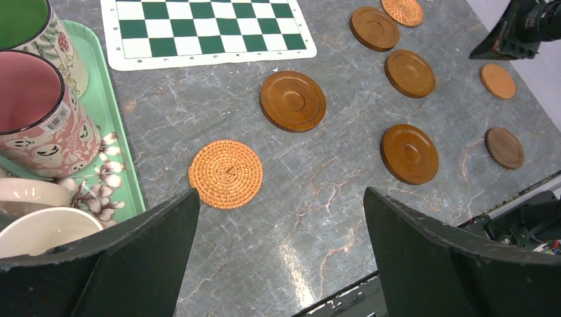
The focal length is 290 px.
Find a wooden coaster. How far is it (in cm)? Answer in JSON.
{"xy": [293, 97], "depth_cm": 46.4}
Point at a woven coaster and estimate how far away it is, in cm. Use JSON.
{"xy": [400, 13], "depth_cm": 63.1}
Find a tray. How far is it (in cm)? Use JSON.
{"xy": [108, 196], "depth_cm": 34.0}
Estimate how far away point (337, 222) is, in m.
0.412
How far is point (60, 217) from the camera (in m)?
0.241
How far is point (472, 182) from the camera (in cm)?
51.2
